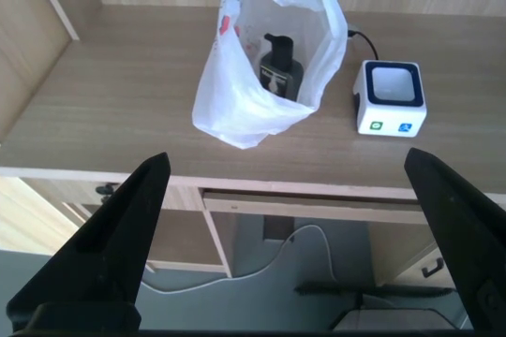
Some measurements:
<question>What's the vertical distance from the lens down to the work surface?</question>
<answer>38.7 cm.</answer>
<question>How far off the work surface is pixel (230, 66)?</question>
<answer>14.4 cm.</answer>
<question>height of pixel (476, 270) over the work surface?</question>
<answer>30.0 cm.</answer>
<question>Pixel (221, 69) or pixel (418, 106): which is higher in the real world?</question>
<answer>Pixel (221, 69).</answer>
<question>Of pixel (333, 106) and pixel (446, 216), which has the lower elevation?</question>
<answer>Pixel (333, 106).</answer>
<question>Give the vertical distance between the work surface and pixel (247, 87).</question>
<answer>13.5 cm.</answer>
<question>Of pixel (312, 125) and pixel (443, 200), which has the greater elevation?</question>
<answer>Pixel (443, 200).</answer>
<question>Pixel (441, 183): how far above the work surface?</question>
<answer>29.9 cm.</answer>
